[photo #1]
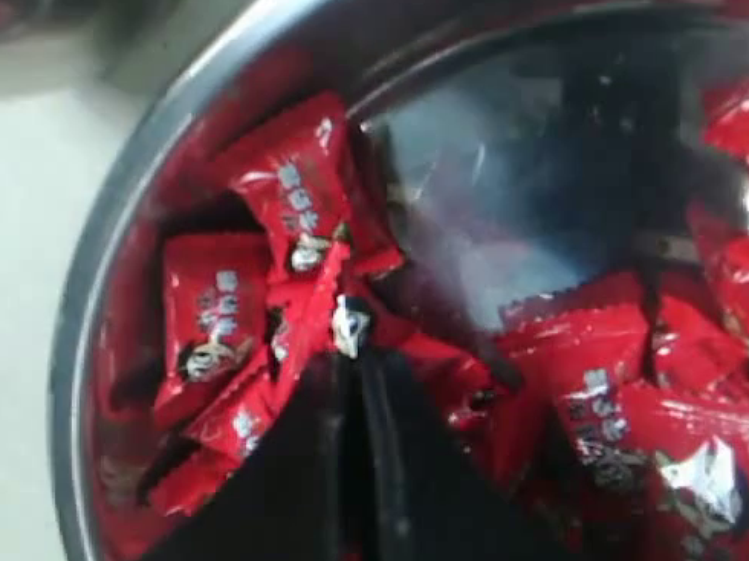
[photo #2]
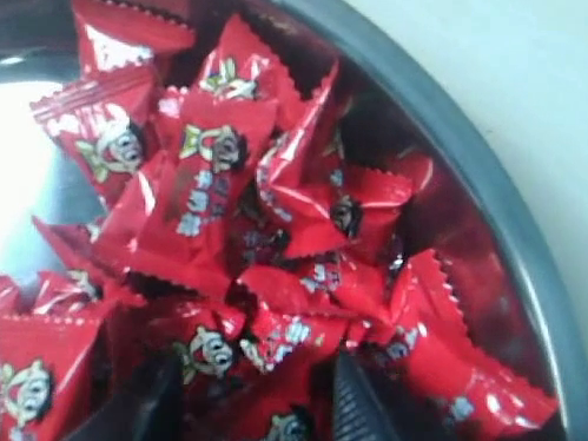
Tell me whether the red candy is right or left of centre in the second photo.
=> Left.
